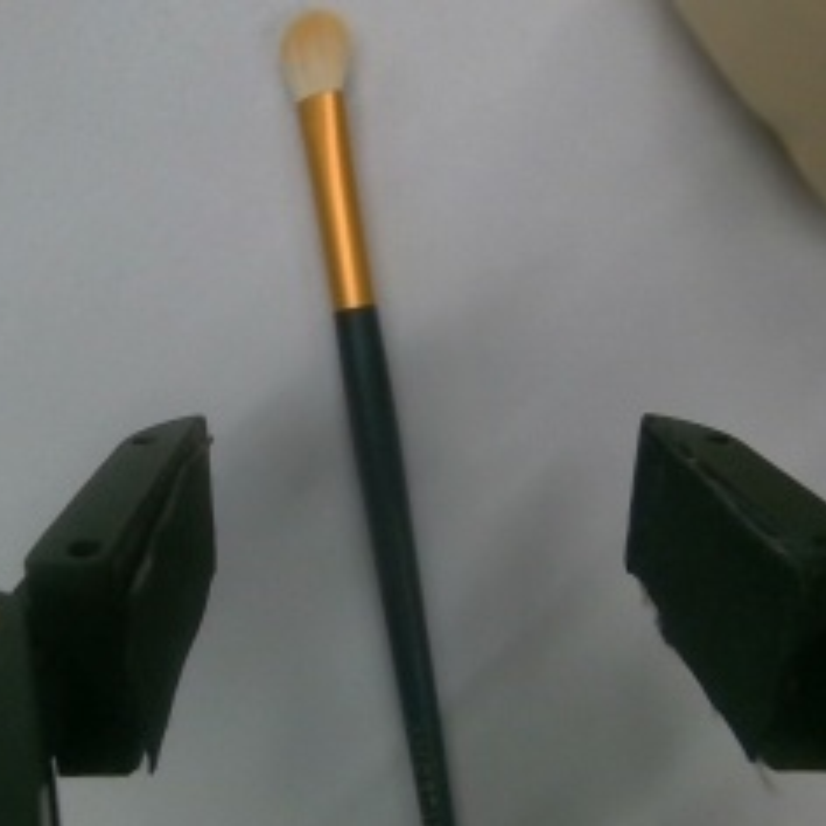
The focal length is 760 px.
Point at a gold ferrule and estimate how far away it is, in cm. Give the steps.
Pixel: (320, 110)
Opposite edges: (320, 97), (351, 304)
Size in pixels = √((351 - 320)² + (304 - 97)²) = 209 px
Physical size ≈ 3.4 cm
Depth = focal length × physical size / size in pixels = 760 × 3.4 / 209 = 12.4 cm
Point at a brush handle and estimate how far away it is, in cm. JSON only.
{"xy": [358, 323], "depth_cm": 12.6}
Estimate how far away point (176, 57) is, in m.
0.128
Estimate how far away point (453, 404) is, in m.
0.134
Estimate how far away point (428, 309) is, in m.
0.133
